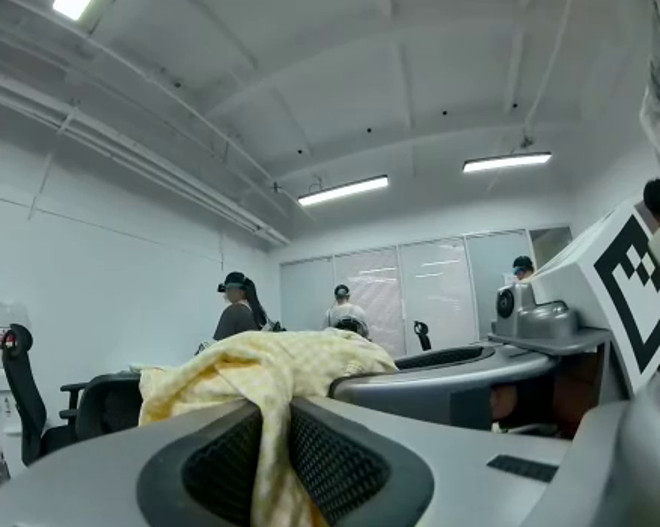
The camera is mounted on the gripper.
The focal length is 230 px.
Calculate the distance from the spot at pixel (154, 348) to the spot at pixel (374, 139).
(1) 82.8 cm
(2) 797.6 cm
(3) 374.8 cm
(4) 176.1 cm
(3)
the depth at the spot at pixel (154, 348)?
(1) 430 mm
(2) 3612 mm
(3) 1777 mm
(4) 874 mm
(3)
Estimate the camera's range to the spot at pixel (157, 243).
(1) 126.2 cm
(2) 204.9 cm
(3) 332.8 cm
(2)
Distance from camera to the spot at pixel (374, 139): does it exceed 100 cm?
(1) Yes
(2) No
(1)
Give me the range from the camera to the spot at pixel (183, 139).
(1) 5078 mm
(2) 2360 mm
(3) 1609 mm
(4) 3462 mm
(2)
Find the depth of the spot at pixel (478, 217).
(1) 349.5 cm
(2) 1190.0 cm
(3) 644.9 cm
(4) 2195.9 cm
(1)
